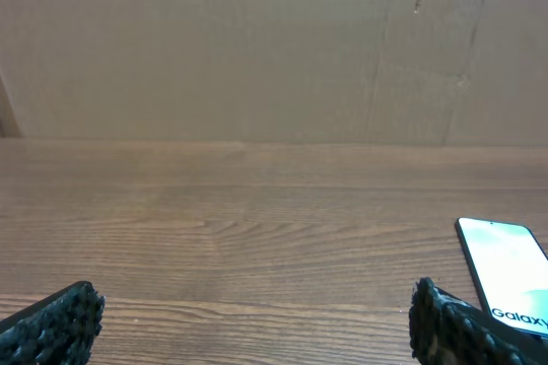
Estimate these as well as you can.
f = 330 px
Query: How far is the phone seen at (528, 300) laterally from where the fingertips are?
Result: Approximately 24 cm to the right.
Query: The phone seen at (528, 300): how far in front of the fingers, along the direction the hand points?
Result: Estimated 14 cm.
